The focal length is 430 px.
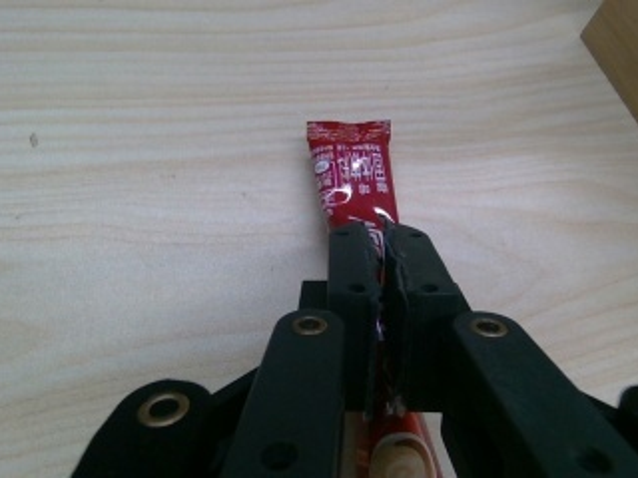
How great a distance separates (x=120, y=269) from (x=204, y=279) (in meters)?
0.02

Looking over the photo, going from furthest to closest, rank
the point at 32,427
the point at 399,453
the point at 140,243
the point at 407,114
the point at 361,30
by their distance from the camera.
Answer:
the point at 361,30 > the point at 407,114 > the point at 140,243 > the point at 32,427 > the point at 399,453

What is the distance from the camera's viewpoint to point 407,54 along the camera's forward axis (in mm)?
177

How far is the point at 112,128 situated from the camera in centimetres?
14.7

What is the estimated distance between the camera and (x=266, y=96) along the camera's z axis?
0.523 ft

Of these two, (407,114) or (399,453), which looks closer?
(399,453)

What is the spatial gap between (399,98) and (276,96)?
0.05 meters

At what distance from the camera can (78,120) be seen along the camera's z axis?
0.484 ft

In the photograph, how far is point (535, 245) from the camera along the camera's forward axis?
0.450ft

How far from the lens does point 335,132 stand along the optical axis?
0.411 feet

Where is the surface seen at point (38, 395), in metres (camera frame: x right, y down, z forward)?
(-0.068, 0.038, 0.107)

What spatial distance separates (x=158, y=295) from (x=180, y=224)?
2.3 centimetres

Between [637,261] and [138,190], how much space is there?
16.2cm

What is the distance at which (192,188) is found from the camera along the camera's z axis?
138 millimetres

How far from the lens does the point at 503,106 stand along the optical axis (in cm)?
16.6

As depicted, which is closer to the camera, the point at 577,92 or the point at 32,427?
the point at 32,427

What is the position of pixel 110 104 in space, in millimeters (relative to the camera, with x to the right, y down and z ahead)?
(-72, -47, 152)
